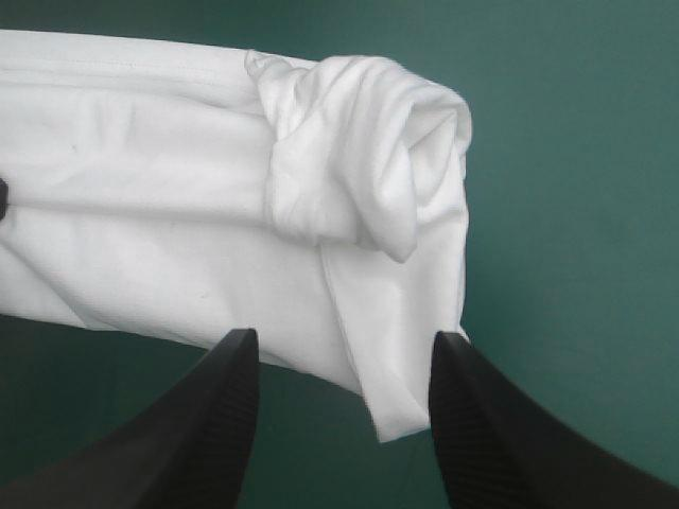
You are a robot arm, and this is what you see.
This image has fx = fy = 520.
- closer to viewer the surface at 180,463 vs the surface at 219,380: The surface at 180,463
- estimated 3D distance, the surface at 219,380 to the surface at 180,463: 0.025 m
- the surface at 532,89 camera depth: 0.230 m
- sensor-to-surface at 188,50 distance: 0.248 m
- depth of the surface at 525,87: 0.230 m
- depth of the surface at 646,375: 0.221 m
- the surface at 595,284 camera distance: 0.225 m
